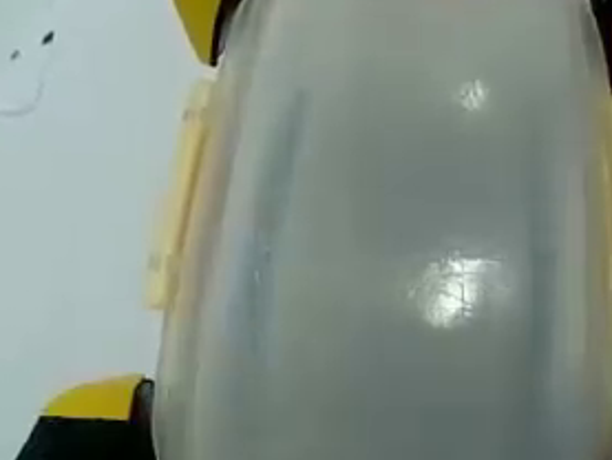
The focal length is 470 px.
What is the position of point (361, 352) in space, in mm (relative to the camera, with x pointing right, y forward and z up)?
(12, 104, -28)

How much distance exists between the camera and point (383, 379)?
0.333 ft

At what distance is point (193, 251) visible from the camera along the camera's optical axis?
0.374 ft

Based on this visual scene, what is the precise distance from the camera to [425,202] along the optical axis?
10.7 centimetres

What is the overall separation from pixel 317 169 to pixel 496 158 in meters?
0.044

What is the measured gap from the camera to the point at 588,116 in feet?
0.326

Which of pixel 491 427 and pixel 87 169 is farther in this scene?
pixel 87 169

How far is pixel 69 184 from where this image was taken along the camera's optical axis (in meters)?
0.227

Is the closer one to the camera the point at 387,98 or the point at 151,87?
the point at 387,98

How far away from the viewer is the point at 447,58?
4.37 inches

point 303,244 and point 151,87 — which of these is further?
point 151,87

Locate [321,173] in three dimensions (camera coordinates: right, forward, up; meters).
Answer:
(0.004, 0.114, 0.014)

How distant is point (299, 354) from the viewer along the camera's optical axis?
4.20 inches

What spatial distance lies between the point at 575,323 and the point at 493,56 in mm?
71

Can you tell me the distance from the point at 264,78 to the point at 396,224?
2.10 inches

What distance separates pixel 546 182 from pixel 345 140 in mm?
50

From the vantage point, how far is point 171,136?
21.3 cm

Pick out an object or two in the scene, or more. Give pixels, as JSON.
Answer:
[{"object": "clear plastic food container", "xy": [398, 270]}]
